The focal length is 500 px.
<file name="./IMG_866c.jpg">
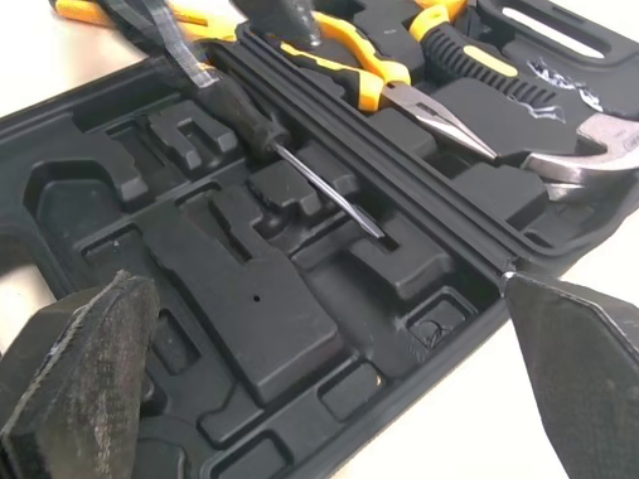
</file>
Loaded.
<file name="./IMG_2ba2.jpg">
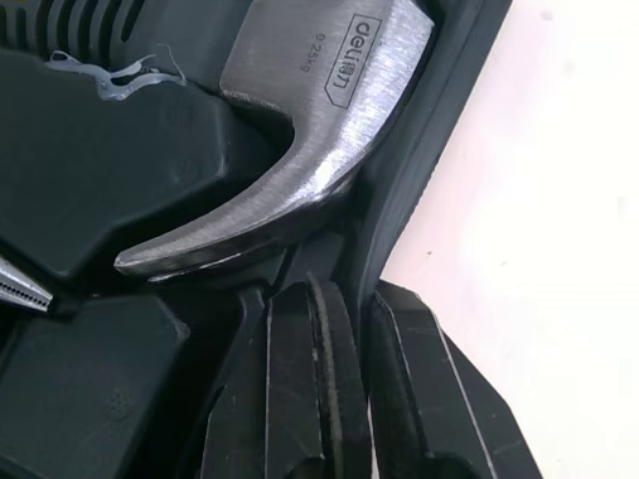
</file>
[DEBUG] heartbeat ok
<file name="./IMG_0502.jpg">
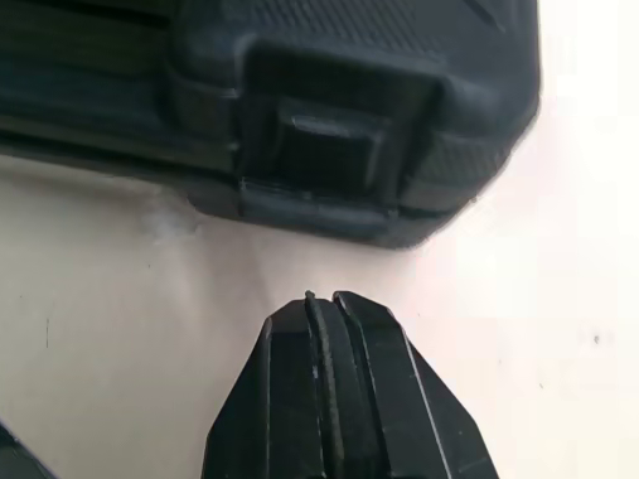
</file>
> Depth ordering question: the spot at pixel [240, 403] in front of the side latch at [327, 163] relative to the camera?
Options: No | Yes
Yes
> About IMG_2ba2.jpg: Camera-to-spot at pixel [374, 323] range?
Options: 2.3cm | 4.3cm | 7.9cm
7.9cm
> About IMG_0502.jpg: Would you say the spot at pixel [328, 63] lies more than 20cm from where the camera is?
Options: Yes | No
No
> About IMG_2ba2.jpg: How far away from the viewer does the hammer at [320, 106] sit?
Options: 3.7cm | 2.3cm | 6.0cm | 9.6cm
9.6cm
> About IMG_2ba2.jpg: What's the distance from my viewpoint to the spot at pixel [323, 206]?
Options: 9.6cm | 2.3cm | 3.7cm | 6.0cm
9.6cm
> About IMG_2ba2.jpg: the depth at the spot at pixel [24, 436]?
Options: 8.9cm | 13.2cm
8.9cm
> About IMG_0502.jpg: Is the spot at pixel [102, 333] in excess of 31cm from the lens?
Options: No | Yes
No
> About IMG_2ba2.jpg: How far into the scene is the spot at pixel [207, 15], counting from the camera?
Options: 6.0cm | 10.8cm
10.8cm
